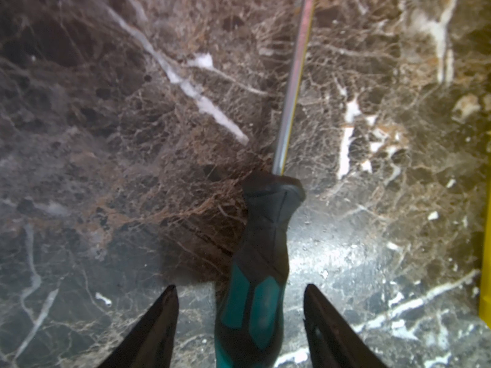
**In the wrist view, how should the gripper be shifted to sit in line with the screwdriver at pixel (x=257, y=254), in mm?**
6 to the right / 24 up

